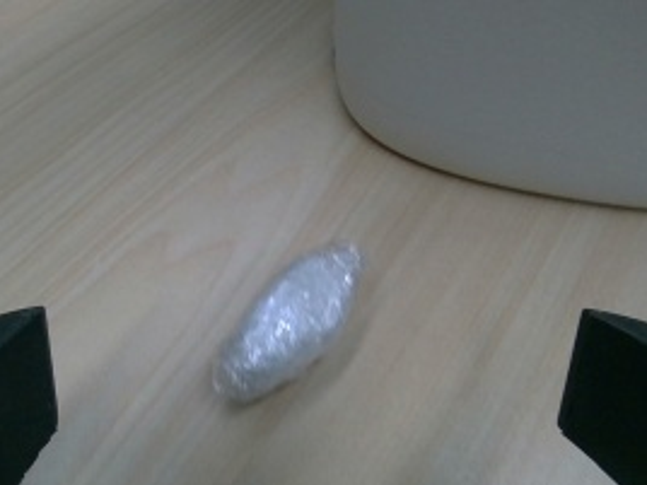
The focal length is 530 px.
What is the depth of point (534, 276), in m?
0.164
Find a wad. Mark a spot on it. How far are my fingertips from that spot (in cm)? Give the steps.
Where the fingertips would meet: at (305, 324), depth ≈ 11.4 cm
Wad: at (288, 322), depth ≈ 14.3 cm
Forward = object depth − fingertip depth = 14.3 − 11.4 = 2.9 cm
Right of the fingertips ≈ -0.2 cm
Down from the fingertips ≈ 0.1 cm
Total distance = √(forward² + right² + down²) = √(2.9² + (-0.2)² + 0.1²) = 2.9 cm
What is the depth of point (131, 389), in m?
0.151
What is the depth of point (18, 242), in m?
0.181
